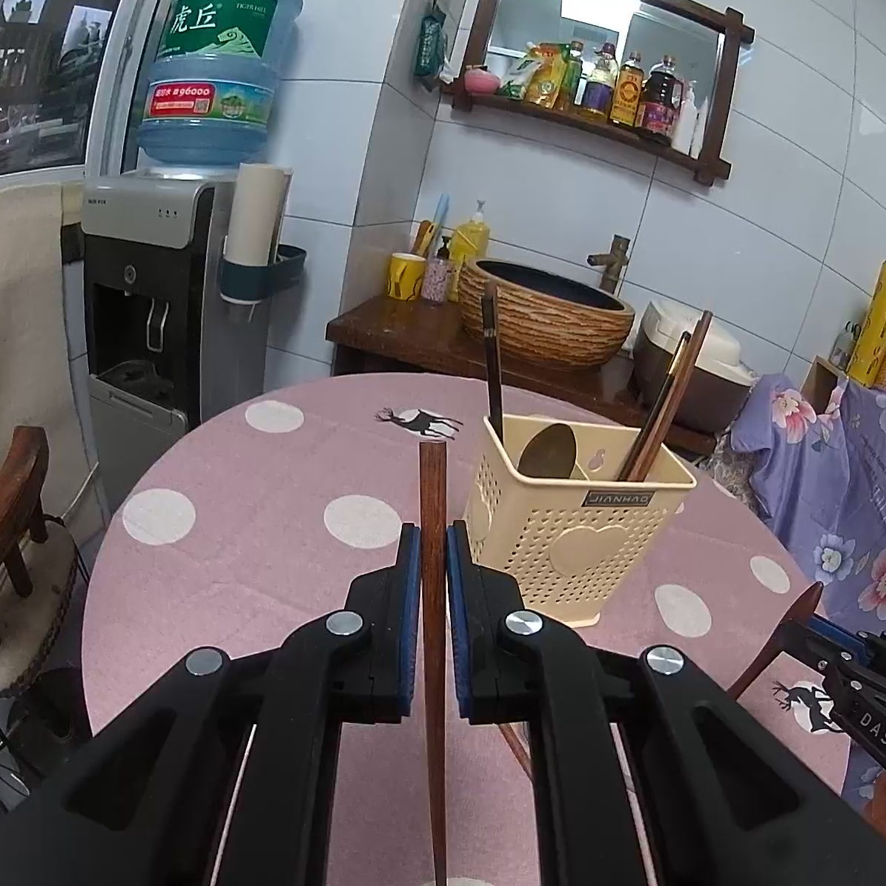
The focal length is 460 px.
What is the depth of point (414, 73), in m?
0.76
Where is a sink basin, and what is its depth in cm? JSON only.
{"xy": [558, 322], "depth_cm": 77.5}
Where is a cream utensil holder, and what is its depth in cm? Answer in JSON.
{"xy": [571, 539], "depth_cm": 26.5}
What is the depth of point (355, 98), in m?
0.70
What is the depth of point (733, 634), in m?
0.34
